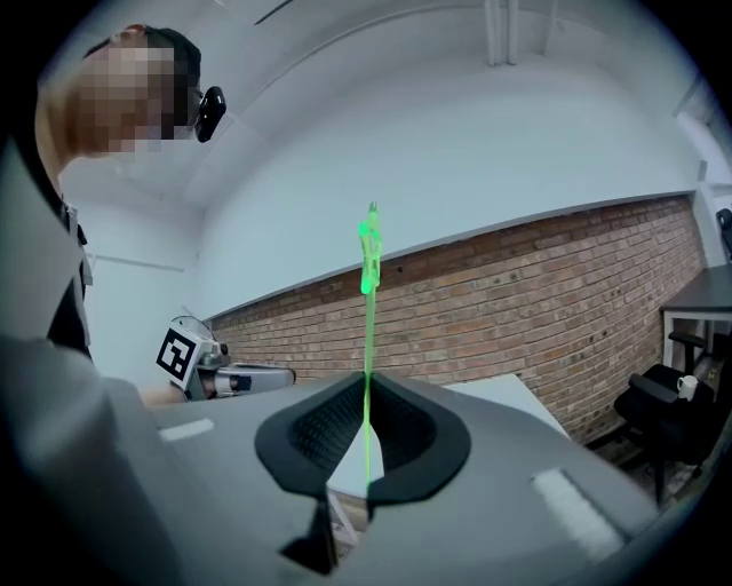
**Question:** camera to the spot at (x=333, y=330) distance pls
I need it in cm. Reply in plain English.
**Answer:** I'd say 103.3 cm.

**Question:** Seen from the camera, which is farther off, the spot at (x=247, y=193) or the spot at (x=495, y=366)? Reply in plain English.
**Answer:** The spot at (x=247, y=193) is deeper.

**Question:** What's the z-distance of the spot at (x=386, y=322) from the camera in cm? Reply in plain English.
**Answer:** It's 90.6 cm away.

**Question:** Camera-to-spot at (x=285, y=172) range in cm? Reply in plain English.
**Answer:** It's about 115.7 cm away.

